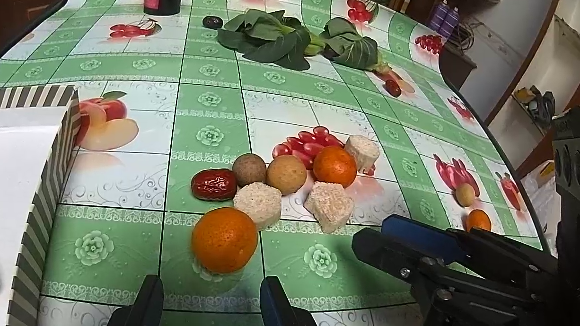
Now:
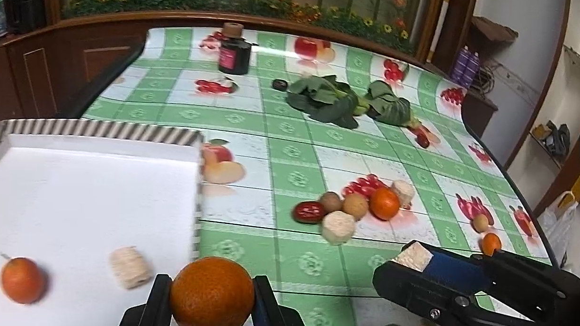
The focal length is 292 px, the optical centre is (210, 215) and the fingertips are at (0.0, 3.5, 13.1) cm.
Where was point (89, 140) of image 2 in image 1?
out of view
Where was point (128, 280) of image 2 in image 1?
out of view
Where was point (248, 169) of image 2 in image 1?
[143, 127]
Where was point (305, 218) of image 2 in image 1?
[208, 194]
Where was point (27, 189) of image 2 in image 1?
out of view
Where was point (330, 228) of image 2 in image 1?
[243, 209]
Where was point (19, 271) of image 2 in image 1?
out of view
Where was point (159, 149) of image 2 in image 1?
[32, 115]
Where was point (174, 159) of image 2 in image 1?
[47, 124]
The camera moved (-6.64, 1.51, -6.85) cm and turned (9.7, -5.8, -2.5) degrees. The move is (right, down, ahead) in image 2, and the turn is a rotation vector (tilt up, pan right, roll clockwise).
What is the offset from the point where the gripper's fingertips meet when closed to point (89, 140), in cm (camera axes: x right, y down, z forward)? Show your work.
Match in image 1: out of view, so can't triangulate
Depth ~ 27.4 cm
Right of the camera ~ -12.4 cm
Down from the camera ~ -7.7 cm
From the fingertips = (right, down, depth) - fingertips = (-12.4, -7.7, 27.4) - (0.0, 3.5, 13.1) = (-12.4, -11.2, 14.3) cm
Between the fingers? no
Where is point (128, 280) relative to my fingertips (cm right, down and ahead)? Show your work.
Match in image 1: out of view, so can't triangulate
Depth ~ 18.2 cm
Right of the camera ~ -5.3 cm
Down from the camera ~ 4.2 cm
From the fingertips = (right, down, depth) - fingertips = (-5.3, 4.2, 18.2) - (0.0, 3.5, 13.1) = (-5.3, 0.7, 5.1) cm
Between the fingers? no
